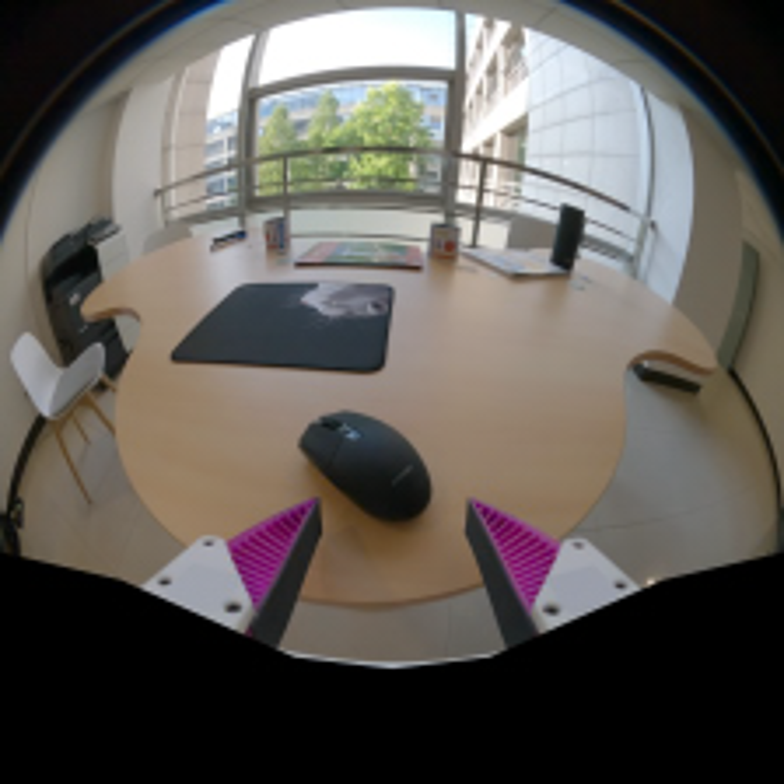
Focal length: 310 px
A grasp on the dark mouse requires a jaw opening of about 5.4 cm.
